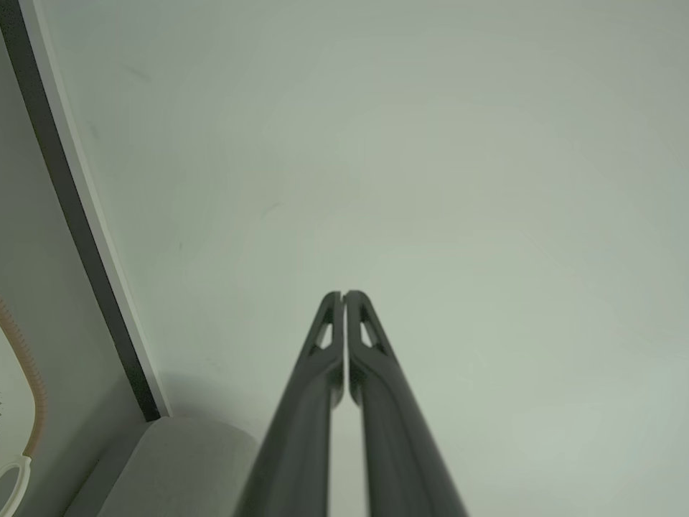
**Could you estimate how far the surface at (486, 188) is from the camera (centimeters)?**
It's about 58.7 centimeters away.

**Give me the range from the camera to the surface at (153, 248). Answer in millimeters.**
Looks like 637 millimeters.

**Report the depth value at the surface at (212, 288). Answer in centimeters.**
Approximately 67.3 centimeters.

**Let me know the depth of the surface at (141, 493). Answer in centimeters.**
About 54.7 centimeters.

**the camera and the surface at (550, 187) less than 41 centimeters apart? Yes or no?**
no

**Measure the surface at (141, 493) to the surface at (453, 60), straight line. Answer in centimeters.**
Best guess: 83.7 centimeters.

